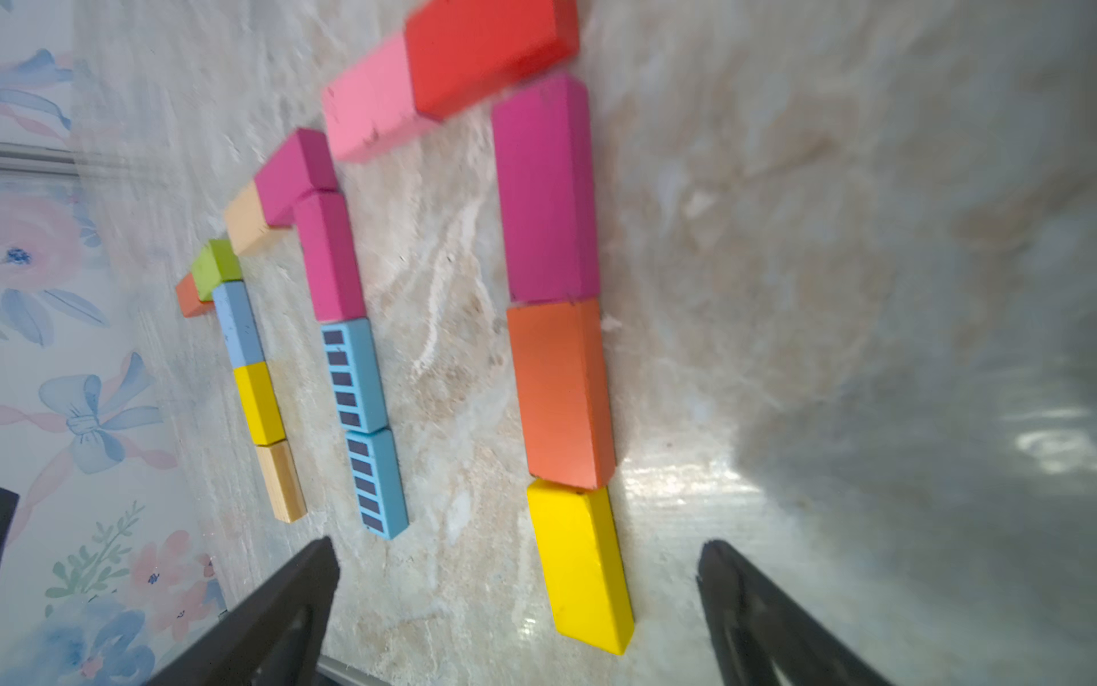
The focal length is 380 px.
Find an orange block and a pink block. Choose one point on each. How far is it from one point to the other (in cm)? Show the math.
Orange block: at (554, 332), depth: about 12.8 cm
Pink block: at (539, 122), depth: about 11.8 cm
Difference in the image plane: about 6.0 cm
Depth difference = 12.8 - 11.8 = 1.0 cm
Total distance = sqrt(difference in the image plane^2 + depth difference^2) = sqrt(6.0^2 + 1.0^2) = 6.1 cm
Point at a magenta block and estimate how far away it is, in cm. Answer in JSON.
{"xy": [325, 234], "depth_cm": 19.8}
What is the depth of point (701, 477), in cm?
12.5
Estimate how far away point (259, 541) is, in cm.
40.9
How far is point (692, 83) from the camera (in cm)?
10.6
